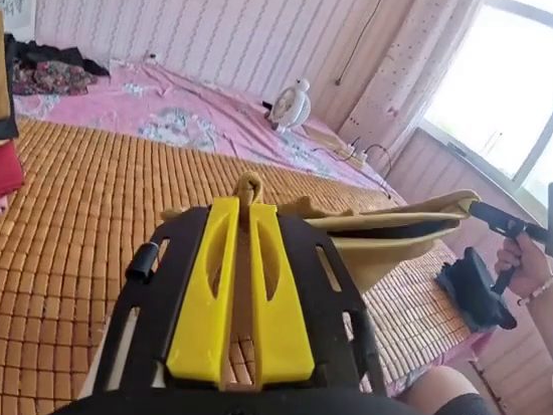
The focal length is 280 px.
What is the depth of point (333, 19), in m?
2.025
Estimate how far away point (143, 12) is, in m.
1.644
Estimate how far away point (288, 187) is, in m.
1.090
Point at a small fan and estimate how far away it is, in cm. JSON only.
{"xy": [292, 106], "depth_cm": 155.7}
